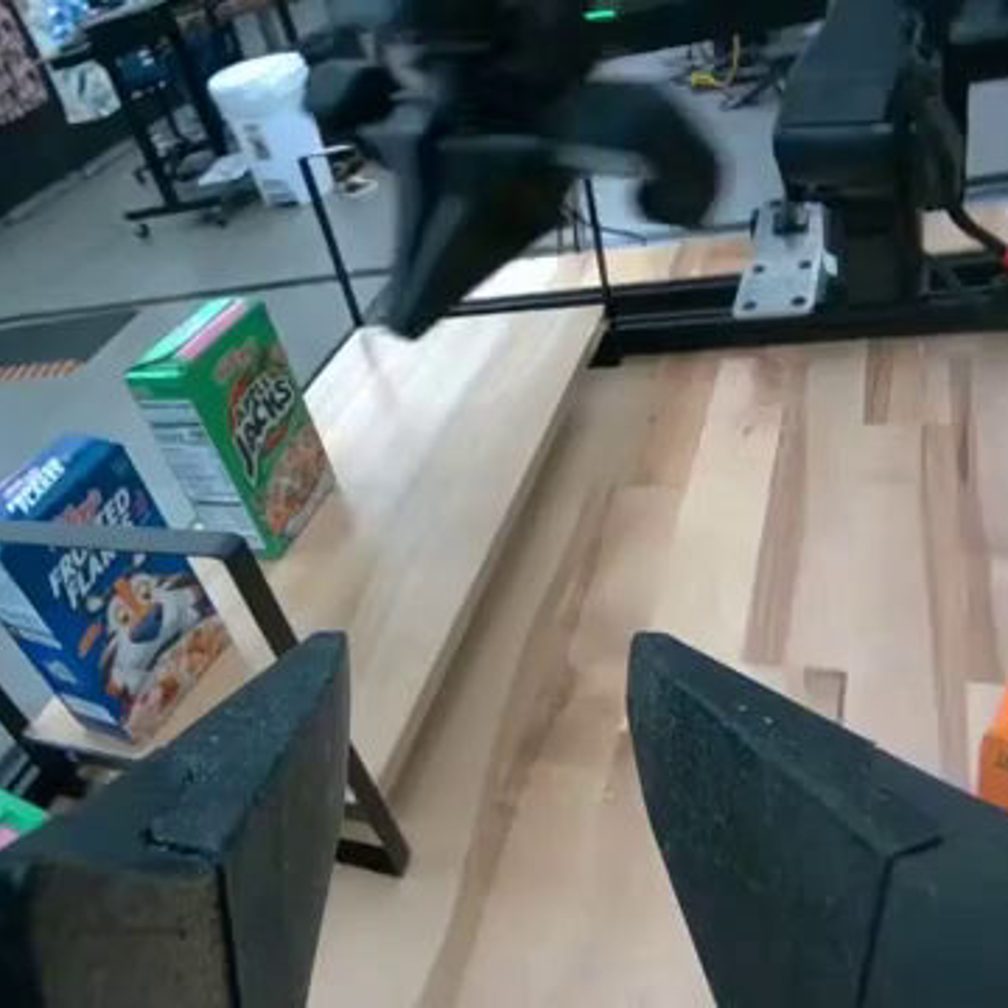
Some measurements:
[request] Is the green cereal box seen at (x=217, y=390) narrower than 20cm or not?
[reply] Yes
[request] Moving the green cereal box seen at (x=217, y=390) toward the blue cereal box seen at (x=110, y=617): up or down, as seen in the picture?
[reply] Down
